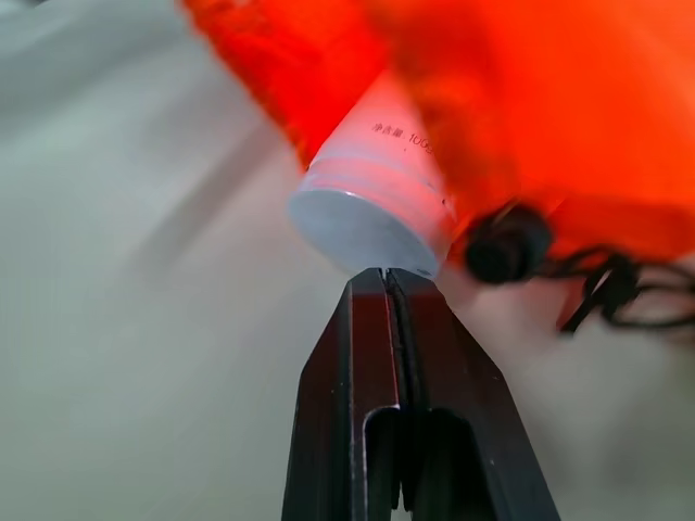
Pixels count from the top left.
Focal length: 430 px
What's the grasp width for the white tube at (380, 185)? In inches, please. Approximately 1.6 in.
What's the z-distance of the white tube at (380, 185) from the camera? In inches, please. About 3.9 in from the camera.
